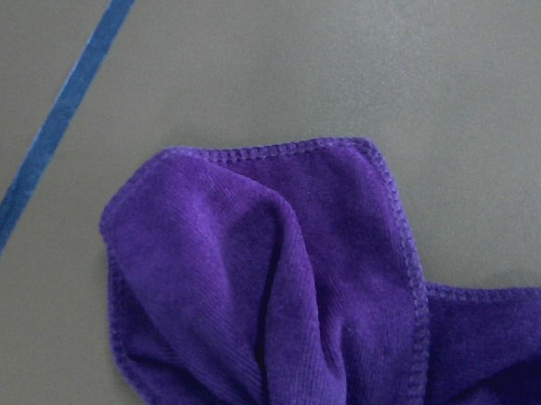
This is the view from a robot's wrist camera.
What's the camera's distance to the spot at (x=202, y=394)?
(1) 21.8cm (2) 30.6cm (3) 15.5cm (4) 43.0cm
(3)

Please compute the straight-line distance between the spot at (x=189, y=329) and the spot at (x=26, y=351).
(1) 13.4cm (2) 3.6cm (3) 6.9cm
(3)

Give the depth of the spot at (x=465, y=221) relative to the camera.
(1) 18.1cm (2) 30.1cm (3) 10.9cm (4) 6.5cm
(1)

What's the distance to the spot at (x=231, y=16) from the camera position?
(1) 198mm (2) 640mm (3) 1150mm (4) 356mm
(1)

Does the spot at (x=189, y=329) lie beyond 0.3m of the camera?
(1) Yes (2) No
(2)

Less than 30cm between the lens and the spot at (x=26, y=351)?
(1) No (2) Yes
(2)

